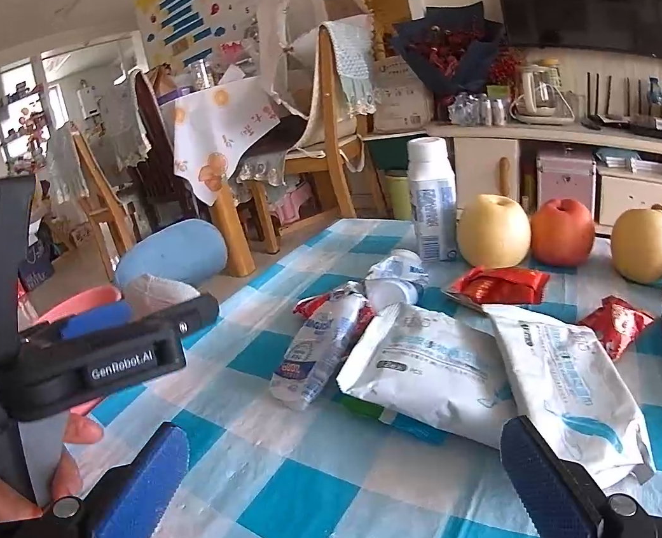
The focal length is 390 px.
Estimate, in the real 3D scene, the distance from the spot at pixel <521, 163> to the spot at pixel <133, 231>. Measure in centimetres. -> 177.0cm
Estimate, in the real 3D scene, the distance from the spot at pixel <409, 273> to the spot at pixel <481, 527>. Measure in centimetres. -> 26.3cm
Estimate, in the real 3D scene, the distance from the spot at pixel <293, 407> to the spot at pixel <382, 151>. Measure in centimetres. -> 150.0cm
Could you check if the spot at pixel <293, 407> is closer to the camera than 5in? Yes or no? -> no
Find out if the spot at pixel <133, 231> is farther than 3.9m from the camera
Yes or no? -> no
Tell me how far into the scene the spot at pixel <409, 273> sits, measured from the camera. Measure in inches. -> 15.3in
